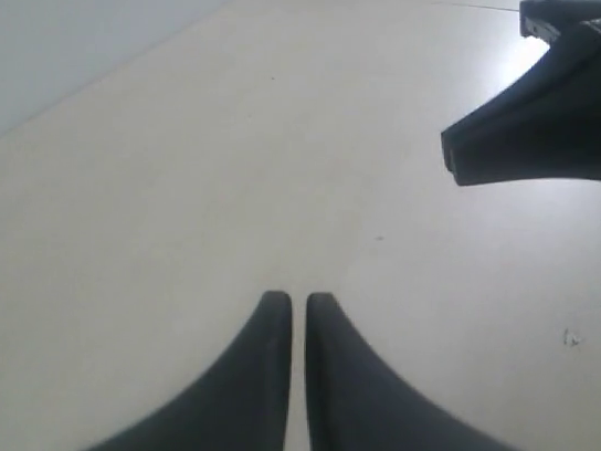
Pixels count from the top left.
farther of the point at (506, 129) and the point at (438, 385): the point at (438, 385)
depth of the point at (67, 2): 20.6 inches
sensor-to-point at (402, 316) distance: 12.7 inches
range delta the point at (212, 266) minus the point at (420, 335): 2.2 inches
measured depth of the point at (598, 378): 11.1 inches
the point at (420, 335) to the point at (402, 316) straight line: 0.6 inches
